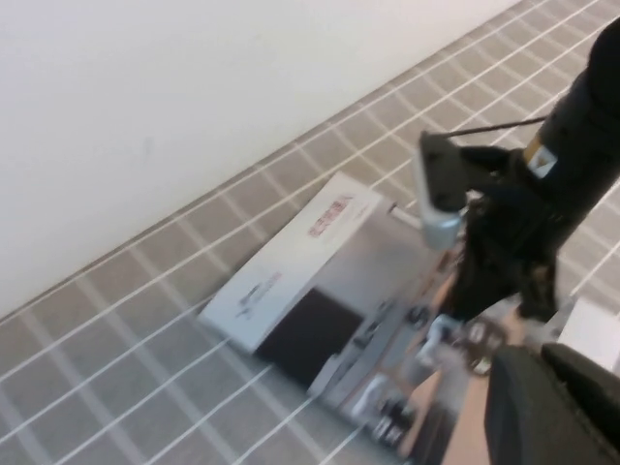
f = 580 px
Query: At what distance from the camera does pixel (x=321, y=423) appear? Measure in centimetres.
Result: 45 cm
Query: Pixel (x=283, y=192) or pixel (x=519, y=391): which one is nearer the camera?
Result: Pixel (x=519, y=391)
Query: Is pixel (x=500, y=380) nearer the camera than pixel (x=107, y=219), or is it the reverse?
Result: Pixel (x=500, y=380)
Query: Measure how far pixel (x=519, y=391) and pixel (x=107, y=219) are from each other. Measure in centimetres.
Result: 46 cm
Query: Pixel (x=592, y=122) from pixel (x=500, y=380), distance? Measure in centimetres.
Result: 27 cm
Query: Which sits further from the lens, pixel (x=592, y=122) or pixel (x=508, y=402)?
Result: Pixel (x=592, y=122)
